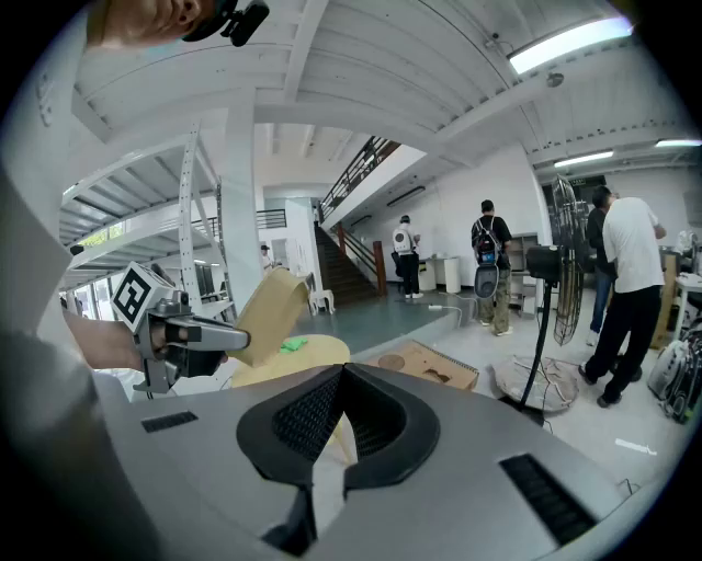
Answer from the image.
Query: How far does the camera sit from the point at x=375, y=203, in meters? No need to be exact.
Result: 4.60 meters.
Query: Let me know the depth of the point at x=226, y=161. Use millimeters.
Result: 880 millimeters.
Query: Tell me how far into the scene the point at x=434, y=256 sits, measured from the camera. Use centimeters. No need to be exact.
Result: 356 centimeters.
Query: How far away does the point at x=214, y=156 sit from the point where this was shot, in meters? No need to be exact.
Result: 2.07 meters.
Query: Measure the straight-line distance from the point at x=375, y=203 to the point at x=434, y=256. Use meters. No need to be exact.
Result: 2.37 meters.
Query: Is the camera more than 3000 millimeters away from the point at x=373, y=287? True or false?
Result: True.
